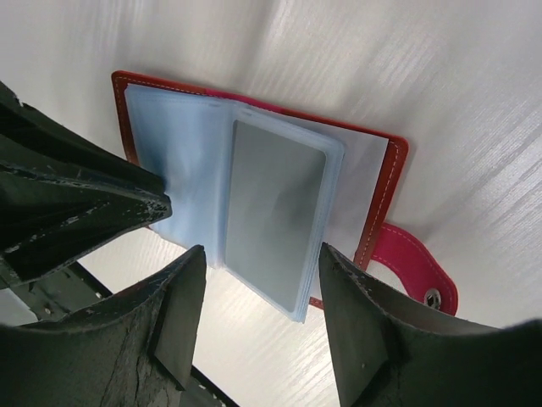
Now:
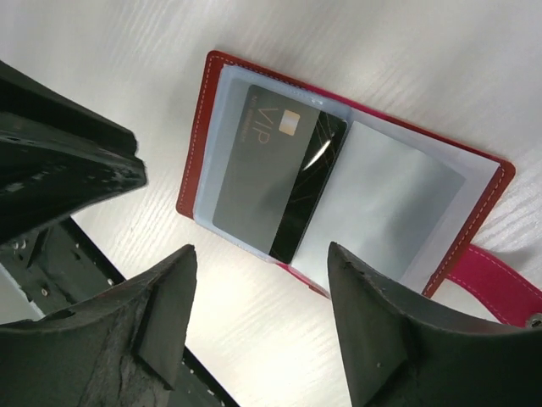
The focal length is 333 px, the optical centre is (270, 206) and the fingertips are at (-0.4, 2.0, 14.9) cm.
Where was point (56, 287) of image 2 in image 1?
[56, 304]
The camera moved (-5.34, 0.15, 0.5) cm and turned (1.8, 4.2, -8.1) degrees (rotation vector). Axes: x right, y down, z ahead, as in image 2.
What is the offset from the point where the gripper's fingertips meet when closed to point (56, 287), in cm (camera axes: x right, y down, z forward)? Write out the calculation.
Match in image 1: (56, 304)
Lens distortion: small
Corrected for the turn = (56, 304) rotated by (-1.8, -4.2, 8.1) degrees = (4, 286)
Parallax in x = 4 - 56 = -52 px
Pixels from centre = 4 - 270 = -266 px
Depth = (focal length * move right - pixels from centre * move ahead) / parallax = (333 * (-5.34) - (-266) * 0.5) / (-52) = (-1778.22 - (-133)) / (-52) = -1645.22 / (-52) = 31.6 cm
Right of the camera ≈ -20.6 cm
Down from the camera ≈ 7.8 cm
From the fingertips = (right, down, depth) - fingertips = (-20.6, 7.8, 31.6) - (-0.4, 2.0, 14.9) = (-20.2, 5.8, 16.7) cm
Is that point where the fingertips would close? no
